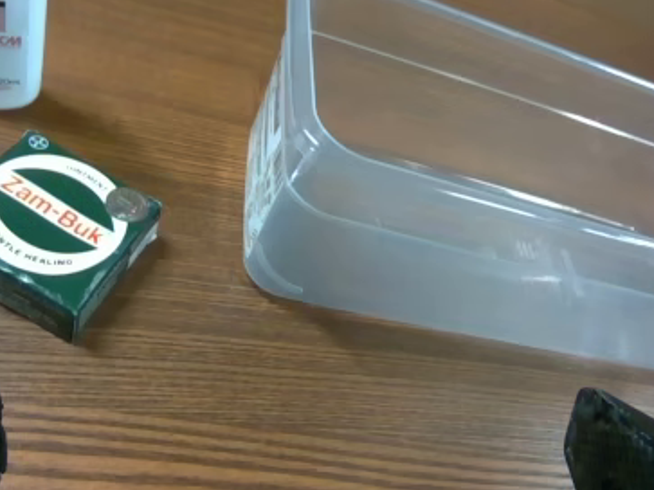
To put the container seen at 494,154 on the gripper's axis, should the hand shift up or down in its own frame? down
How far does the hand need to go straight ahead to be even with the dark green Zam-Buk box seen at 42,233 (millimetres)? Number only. 119
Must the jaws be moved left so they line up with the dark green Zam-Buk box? yes
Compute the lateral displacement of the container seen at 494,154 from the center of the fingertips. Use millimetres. right: 127
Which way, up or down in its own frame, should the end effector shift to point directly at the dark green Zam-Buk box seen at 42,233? down
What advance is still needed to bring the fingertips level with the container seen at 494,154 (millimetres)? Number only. 271
